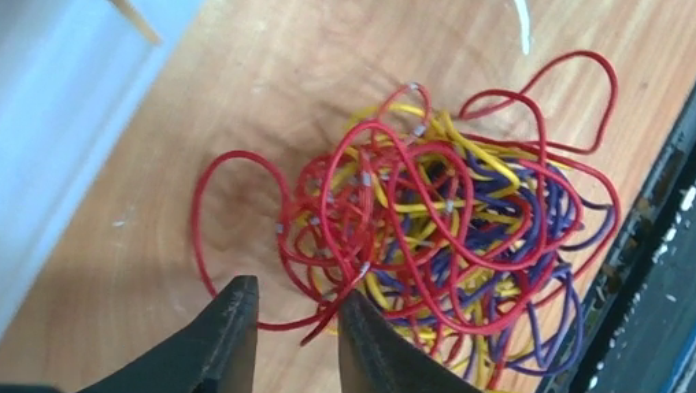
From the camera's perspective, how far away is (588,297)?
277 mm

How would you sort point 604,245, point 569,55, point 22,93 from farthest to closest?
point 604,245, point 569,55, point 22,93

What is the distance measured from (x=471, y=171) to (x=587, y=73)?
7.8 centimetres

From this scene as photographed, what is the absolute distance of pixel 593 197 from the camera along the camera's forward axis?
25.1 centimetres

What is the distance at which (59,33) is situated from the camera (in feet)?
0.30

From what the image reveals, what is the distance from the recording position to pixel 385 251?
172 mm

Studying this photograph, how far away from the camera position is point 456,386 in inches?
3.36

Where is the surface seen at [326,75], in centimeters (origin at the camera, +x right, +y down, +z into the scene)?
(-0.6, -3.4, 17.1)

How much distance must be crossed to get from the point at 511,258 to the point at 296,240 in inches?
2.64

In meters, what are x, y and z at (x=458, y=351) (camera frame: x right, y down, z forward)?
(0.041, 0.058, 0.222)

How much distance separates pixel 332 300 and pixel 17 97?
114 millimetres

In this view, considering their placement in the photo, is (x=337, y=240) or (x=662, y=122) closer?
(x=337, y=240)

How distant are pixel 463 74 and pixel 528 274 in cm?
6.8

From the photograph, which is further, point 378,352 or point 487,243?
point 487,243

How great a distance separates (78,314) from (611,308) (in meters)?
0.25

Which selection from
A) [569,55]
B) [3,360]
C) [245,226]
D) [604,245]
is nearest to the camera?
[3,360]

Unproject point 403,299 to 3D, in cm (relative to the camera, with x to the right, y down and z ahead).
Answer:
(1.6, 3.1, 17.8)

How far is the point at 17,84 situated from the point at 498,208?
5.58 inches

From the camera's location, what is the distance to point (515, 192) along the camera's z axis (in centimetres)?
18.8

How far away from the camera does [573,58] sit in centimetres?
22.3

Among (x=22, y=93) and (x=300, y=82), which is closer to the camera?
(x=22, y=93)

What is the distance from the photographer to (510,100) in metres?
0.21

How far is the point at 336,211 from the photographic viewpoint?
0.17 m
